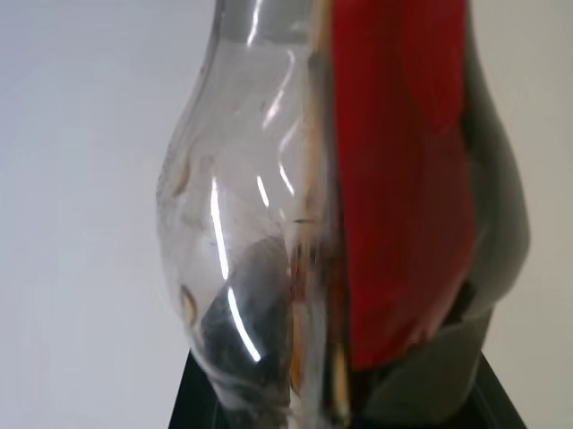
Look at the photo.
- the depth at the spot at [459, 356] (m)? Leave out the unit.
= 0.063
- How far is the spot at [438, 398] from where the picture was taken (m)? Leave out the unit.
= 0.057
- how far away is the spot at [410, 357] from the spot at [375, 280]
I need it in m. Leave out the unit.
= 0.071
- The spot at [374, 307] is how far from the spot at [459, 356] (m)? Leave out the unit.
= 0.024
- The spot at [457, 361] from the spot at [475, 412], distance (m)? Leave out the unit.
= 0.008
